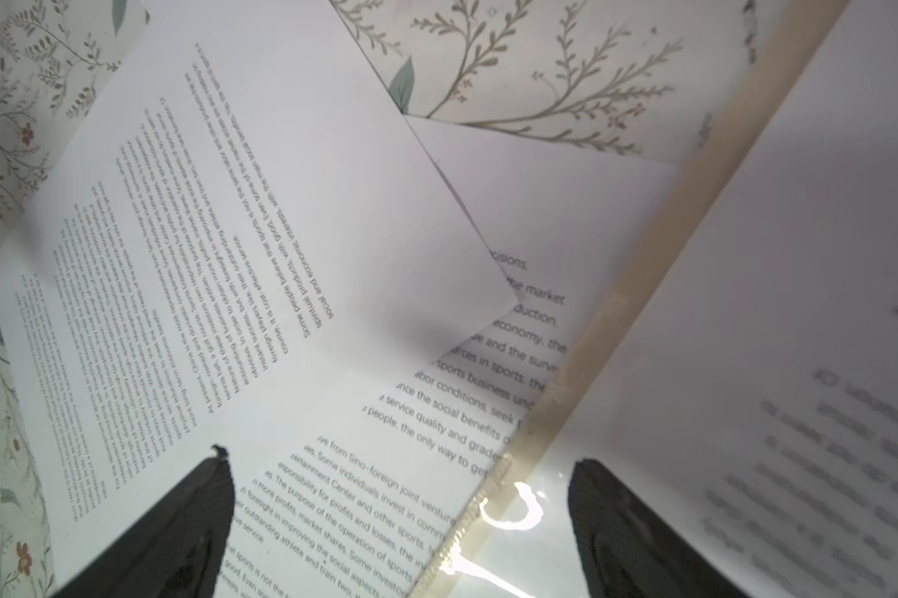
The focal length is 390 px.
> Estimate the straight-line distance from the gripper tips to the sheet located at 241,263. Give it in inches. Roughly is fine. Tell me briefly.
Close to 4 in.
